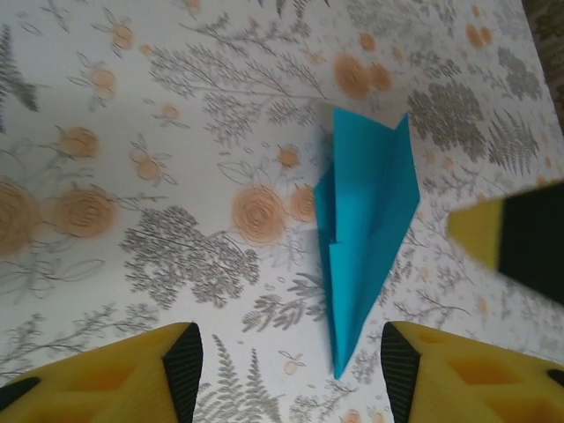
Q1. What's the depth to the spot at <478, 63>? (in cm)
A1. ~46.7 cm

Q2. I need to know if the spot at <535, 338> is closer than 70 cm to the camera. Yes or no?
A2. yes

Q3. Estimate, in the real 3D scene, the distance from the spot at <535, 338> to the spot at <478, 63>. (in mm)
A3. ~359 mm

